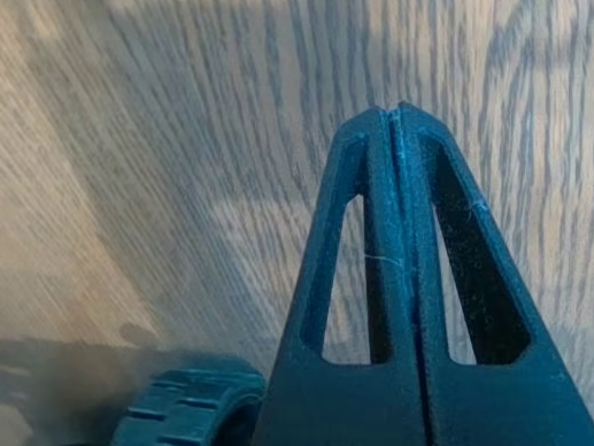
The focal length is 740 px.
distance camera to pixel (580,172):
26.4 cm.
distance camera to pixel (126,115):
31.1 cm.
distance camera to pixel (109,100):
30.6 cm.
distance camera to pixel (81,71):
29.7 cm.
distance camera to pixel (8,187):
37.7 cm.
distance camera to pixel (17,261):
43.3 cm.
